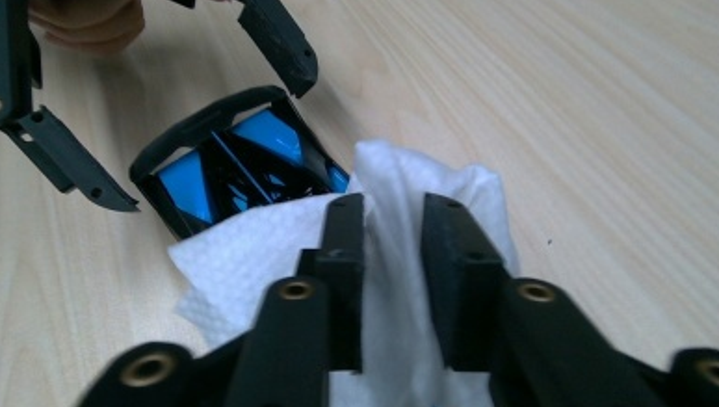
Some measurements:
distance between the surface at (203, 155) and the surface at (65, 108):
11.9 centimeters
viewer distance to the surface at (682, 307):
14.6 centimeters
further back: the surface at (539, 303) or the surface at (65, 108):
the surface at (65, 108)
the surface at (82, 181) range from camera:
12.5 centimeters
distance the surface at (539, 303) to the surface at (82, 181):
13.3 centimeters
